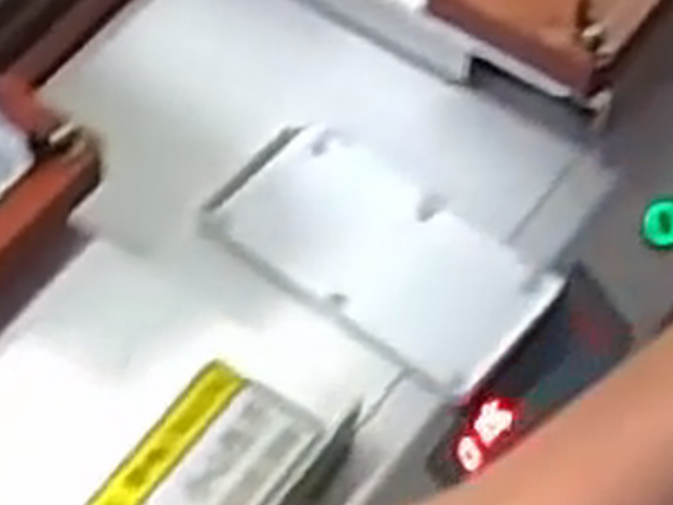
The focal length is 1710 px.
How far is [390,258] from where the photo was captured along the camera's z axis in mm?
682

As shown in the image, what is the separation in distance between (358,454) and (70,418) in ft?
0.354

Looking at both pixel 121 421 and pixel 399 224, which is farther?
pixel 399 224

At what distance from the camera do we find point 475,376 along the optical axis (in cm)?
65.1

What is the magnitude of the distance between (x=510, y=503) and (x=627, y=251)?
37.3 cm

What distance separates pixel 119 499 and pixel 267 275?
118 millimetres

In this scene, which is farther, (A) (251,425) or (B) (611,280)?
(B) (611,280)

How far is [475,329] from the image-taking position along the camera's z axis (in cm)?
66.8

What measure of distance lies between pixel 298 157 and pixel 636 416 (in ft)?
1.057

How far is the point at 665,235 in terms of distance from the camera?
2.378 ft

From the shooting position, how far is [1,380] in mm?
619

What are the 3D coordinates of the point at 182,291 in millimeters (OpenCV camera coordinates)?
(-59, 15, 651)

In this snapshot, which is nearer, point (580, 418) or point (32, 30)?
point (580, 418)

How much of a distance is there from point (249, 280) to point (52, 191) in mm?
88

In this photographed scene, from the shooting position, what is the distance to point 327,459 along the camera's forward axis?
63.0cm

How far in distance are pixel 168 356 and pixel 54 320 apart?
0.148 ft

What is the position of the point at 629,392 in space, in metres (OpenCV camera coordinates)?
(0.071, 0.034, 0.422)

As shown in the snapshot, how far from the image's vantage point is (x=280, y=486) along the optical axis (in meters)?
0.598

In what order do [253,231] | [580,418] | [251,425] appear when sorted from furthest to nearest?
1. [253,231]
2. [251,425]
3. [580,418]

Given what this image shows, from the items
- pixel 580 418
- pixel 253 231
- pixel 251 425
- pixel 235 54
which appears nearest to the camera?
pixel 580 418

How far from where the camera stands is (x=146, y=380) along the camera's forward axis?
0.633m

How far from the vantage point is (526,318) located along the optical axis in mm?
669

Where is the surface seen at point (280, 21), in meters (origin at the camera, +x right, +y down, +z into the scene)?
(-0.025, -0.102, 0.756)
